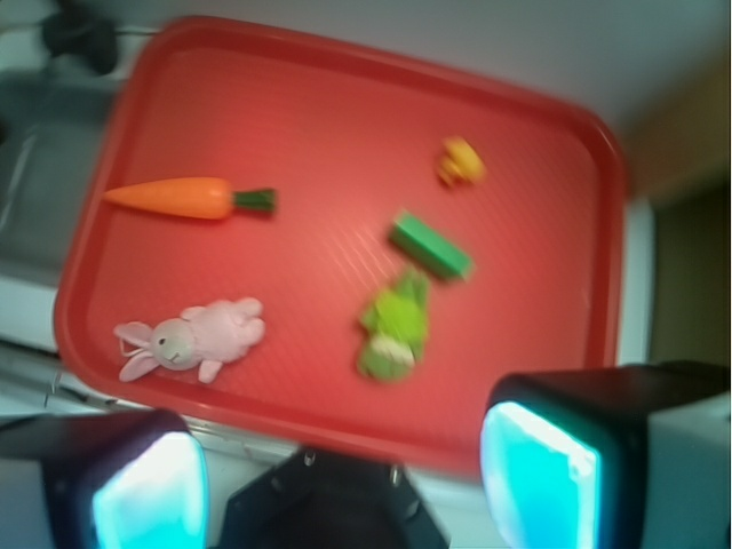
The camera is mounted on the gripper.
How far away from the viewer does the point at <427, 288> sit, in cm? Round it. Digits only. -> 26
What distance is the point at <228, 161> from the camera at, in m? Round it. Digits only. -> 0.28
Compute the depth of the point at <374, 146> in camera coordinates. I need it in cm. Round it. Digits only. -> 29
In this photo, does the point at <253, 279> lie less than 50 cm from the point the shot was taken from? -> Yes
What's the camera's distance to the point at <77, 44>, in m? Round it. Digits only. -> 0.26
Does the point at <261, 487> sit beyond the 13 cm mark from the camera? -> Yes
